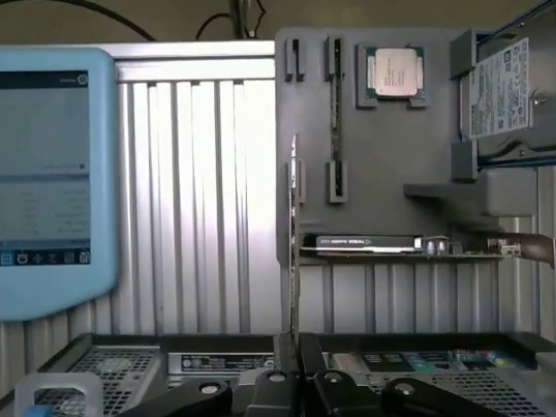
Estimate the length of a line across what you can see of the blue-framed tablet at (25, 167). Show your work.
Real size ≈ 22.5 cm
Opposite edges: (25, 49), (25, 320)
Size in the image = 320 − 49 = 271 px
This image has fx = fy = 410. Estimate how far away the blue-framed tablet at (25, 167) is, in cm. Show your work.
Depth = focal length × real size ÷ size in the image = 410 × 22.5 ÷ 271 = 34.0 cm
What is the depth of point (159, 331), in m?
0.37
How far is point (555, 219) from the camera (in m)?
0.39
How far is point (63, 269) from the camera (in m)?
0.34
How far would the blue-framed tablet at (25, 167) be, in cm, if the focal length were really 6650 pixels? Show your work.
Depth = focal length × real size ÷ size in the image = 6650 × 22.5 ÷ 271 = 552.1 cm
